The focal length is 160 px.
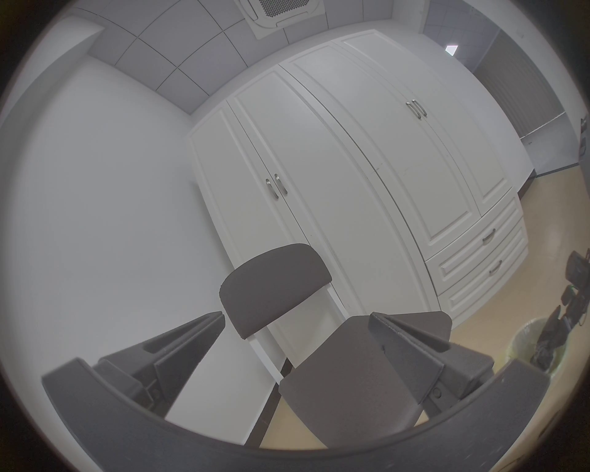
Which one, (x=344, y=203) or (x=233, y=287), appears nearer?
(x=233, y=287)

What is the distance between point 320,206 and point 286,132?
0.398 m

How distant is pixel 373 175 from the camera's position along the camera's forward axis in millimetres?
599

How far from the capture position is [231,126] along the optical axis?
0.755 m

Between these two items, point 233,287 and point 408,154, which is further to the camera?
point 408,154

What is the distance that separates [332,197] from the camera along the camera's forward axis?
0.645 m

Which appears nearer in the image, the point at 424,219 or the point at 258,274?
the point at 258,274

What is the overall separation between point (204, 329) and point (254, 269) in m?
0.435

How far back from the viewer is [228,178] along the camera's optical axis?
2.507 ft

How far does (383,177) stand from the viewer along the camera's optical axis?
1.934ft

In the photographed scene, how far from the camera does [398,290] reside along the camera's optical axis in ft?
1.935

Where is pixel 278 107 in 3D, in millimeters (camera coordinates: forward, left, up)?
(683, 81, 671)

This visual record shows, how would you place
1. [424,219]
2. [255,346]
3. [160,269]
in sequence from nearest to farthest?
[255,346] → [424,219] → [160,269]

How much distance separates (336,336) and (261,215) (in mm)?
580

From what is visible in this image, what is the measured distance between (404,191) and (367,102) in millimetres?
469

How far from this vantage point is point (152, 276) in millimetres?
549

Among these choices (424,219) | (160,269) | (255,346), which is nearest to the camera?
(255,346)

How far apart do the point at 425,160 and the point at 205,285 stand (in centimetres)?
126.3

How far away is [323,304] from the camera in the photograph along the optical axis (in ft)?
2.191

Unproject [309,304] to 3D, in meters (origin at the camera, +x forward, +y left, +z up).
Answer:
(0.683, -0.068, -0.303)

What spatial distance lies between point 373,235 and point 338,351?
44.8 cm

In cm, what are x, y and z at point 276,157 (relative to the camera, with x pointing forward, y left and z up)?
(69.7, 8.3, 37.2)

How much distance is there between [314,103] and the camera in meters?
0.639
